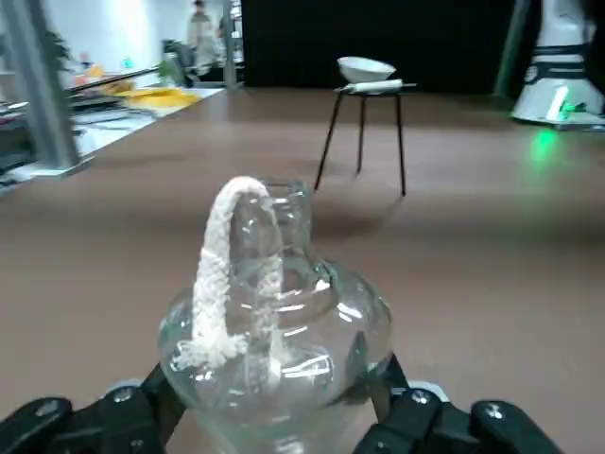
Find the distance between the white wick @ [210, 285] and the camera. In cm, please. 11.6 cm.
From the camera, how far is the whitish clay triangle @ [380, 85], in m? 0.425 m.
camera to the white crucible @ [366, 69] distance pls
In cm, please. 42.5 cm.
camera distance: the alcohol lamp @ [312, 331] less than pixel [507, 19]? Yes.
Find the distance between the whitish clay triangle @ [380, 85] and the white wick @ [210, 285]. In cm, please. 38.0 cm.
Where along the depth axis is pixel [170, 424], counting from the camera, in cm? 11.8 cm.
